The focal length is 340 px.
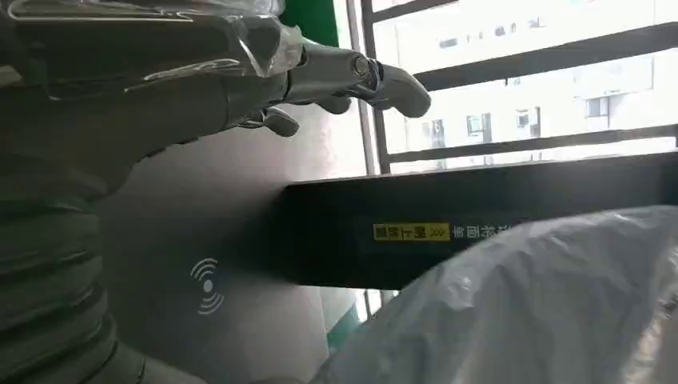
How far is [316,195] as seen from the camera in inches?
16.27

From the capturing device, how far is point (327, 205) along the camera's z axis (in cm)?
41.0
